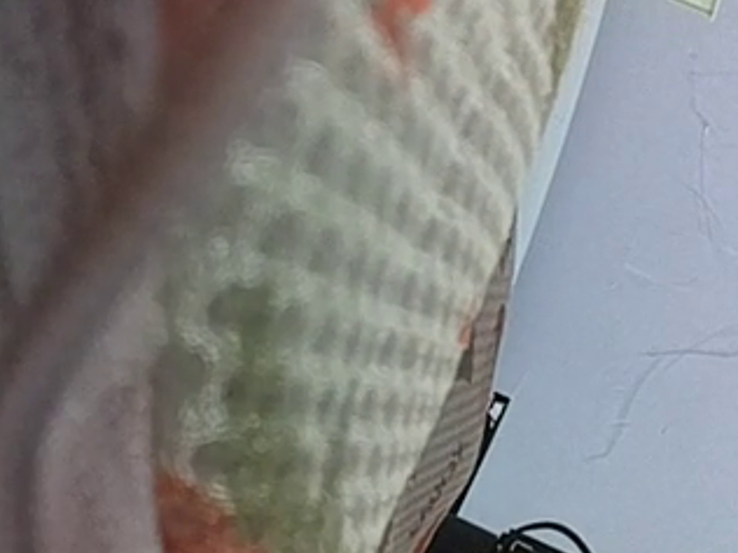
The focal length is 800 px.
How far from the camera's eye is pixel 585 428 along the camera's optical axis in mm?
721

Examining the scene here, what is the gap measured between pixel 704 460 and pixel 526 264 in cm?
24.9

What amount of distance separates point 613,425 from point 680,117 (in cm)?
28.0

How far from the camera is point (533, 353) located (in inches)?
28.38

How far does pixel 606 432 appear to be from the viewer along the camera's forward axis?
2.344 ft

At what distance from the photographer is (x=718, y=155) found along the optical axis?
620 mm

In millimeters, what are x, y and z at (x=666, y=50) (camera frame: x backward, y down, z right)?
(-613, -180, 250)

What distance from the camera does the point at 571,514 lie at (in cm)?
74.7

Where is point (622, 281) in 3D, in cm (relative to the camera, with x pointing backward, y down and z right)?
(-67.6, 0.6, 22.1)

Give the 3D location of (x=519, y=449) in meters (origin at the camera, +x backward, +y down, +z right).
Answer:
(-0.750, 0.165, 0.147)

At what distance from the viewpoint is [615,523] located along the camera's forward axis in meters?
0.731

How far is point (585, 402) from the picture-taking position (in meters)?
0.716

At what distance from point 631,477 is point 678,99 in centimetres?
34.3

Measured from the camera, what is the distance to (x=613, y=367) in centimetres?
69.8

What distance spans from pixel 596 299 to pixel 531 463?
0.174 m

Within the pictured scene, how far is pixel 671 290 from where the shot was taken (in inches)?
26.10
